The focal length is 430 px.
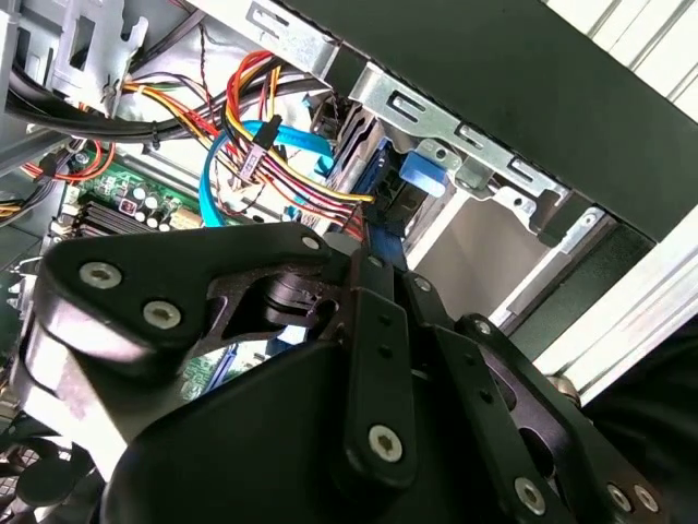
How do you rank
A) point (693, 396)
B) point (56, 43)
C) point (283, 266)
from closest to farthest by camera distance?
point (283, 266), point (56, 43), point (693, 396)

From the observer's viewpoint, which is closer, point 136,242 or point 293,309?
point 136,242

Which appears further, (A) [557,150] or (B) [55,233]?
(B) [55,233]

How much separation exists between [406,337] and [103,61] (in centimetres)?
22.9

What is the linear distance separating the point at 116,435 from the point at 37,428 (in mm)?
381

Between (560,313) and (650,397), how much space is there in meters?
0.337

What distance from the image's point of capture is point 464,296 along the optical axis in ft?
0.794

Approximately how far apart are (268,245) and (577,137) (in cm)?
10.4

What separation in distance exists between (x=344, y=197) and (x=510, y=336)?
88 mm

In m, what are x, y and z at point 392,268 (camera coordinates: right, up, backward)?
(0.013, -0.003, -0.130)

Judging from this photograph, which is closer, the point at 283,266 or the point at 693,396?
the point at 283,266

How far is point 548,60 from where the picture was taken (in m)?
0.124

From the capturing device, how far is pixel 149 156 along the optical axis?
0.303 metres

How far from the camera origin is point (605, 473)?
8.3 centimetres

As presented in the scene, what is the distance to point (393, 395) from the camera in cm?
7.3

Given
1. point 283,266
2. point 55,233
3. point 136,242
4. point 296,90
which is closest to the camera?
point 136,242

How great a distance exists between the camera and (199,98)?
27.8 centimetres

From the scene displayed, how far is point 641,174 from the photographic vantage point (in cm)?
14.2

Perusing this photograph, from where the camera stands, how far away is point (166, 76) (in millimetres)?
272

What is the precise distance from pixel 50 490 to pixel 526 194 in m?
0.379

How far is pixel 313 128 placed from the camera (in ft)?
0.894

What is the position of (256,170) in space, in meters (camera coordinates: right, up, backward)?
(-0.033, 0.032, -0.156)

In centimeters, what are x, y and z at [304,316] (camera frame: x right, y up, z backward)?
(-1.1, -1.5, -11.2)
